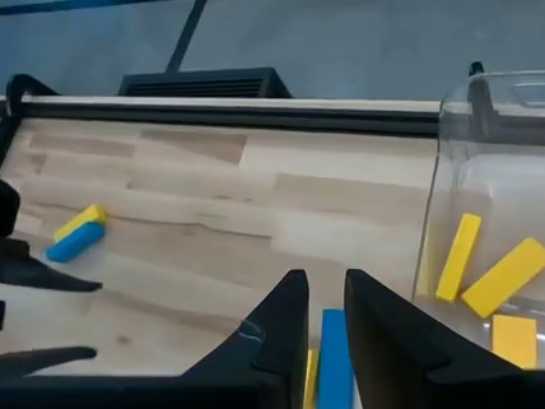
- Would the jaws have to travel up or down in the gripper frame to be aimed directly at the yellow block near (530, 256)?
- down
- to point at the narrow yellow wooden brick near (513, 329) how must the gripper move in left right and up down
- 6.1 inches right / 5.1 inches down
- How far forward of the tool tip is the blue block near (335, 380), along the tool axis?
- 7.6 inches
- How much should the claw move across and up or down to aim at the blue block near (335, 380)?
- 1.0 inches right / 8.0 inches down
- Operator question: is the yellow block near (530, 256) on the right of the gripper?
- yes
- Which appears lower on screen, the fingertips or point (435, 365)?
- point (435, 365)
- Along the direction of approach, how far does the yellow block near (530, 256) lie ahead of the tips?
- 8.1 inches
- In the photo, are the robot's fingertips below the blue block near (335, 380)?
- no
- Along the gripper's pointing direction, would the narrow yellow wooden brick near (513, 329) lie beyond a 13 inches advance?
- no
